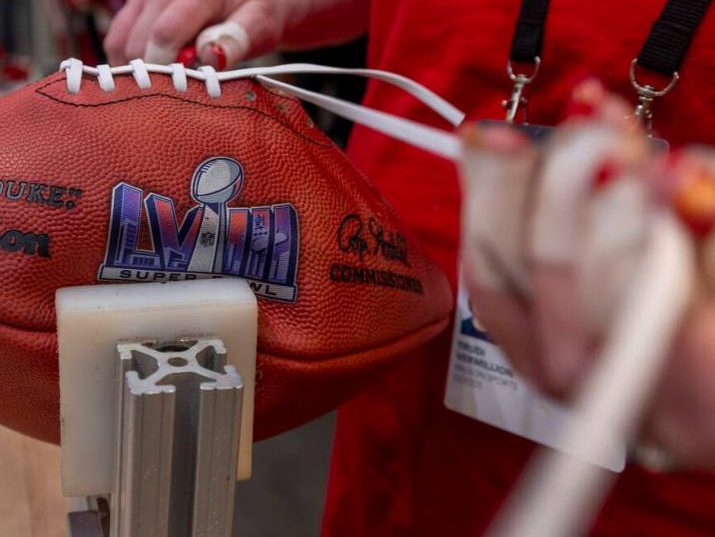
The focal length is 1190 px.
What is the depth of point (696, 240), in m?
0.352
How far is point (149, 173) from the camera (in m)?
0.524
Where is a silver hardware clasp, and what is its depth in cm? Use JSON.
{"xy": [648, 98], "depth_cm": 55.8}
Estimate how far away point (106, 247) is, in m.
0.515
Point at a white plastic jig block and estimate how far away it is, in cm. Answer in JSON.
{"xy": [140, 324], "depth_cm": 49.5}
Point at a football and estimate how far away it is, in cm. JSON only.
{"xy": [126, 223], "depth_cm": 51.5}
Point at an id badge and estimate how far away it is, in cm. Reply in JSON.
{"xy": [509, 392], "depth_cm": 61.4}
